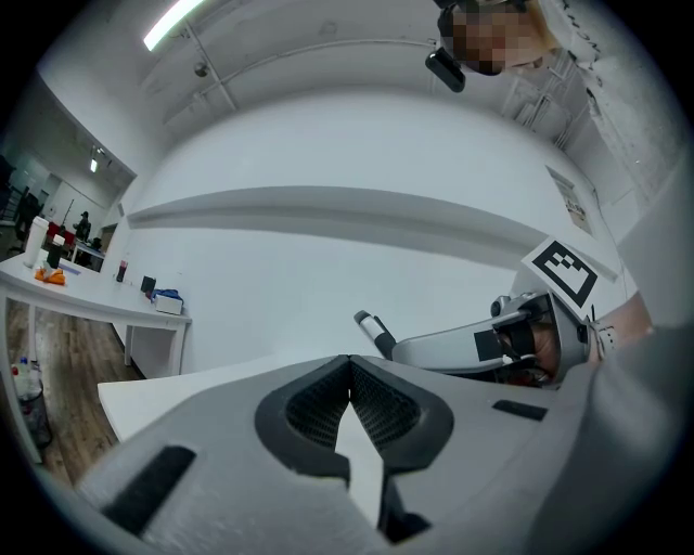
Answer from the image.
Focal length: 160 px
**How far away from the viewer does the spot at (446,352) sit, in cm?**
9.3cm

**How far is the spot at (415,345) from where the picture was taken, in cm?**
10.6cm

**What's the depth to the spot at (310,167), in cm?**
65.2cm

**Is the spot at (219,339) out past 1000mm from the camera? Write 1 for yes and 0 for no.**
0

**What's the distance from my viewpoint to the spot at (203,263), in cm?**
76.3cm

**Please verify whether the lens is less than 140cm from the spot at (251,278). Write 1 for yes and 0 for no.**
1

